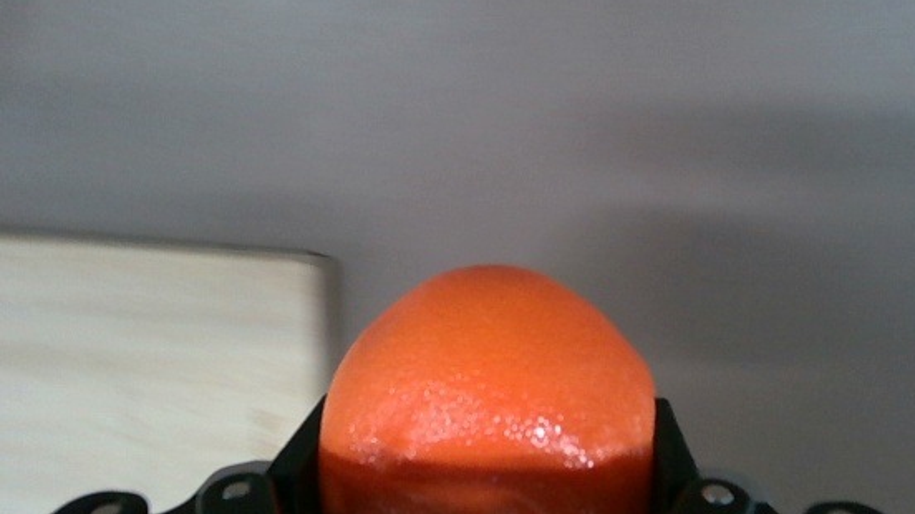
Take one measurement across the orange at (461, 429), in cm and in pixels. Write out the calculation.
Actual size: about 6.6 cm
Opposite edges: (322, 429), (652, 429)
Apparent size = 652 - 322 = 330 px
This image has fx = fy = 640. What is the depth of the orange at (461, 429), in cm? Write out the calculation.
Distance from the camera = focal length * actual size / apparent size = 640 * 6.6 / 330 = 12.8 cm
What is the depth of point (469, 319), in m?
0.129
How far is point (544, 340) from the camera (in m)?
0.127
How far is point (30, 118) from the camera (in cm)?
32.0
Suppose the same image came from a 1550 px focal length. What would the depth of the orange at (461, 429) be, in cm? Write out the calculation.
Distance from the camera = focal length * actual size / apparent size = 1550 * 6.6 / 330 = 31.0 cm
